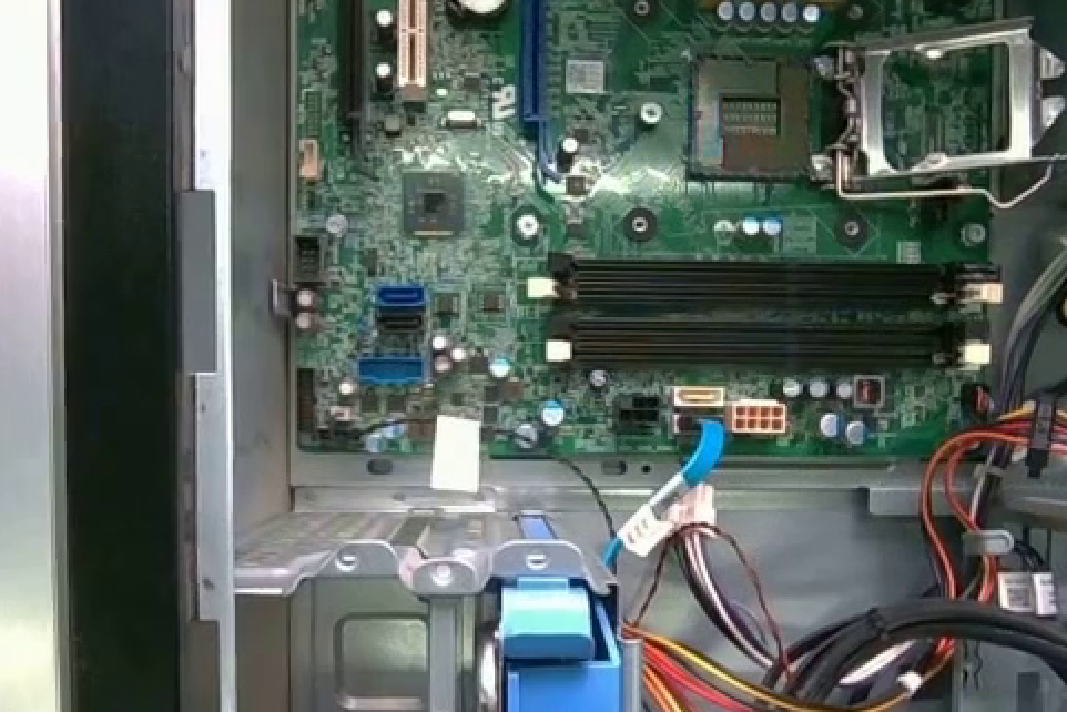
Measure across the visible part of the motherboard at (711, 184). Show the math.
Actual size ≈ 22.9 cm
Endpoints: (296, 184), (959, 184)
Apparent size = 959 - 296 = 663 px
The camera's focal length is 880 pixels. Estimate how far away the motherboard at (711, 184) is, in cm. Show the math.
Depth = focal length · actual size / apparent size = 880 · 22.9 / 663 = 30.4 cm
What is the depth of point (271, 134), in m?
0.28
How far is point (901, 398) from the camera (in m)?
0.31
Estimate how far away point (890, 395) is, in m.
0.31
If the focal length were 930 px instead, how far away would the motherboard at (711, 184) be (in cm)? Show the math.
Depth = focal length · actual size / apparent size = 930 · 22.9 / 663 = 32.1 cm
